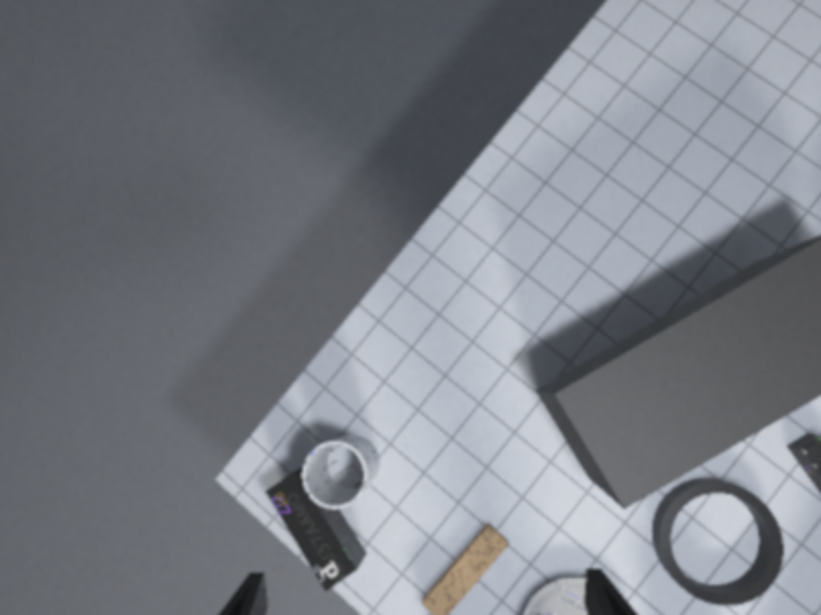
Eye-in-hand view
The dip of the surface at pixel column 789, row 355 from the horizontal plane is 0°.
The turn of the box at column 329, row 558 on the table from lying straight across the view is 56°.
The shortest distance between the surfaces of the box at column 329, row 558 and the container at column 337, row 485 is 7 mm.
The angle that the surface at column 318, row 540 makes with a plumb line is 90°.
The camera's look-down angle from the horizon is 81°.
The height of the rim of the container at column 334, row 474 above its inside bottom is 71 mm.
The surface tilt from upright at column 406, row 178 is 90°.
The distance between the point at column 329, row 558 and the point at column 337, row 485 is 64 mm.
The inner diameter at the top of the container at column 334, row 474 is 46 mm.
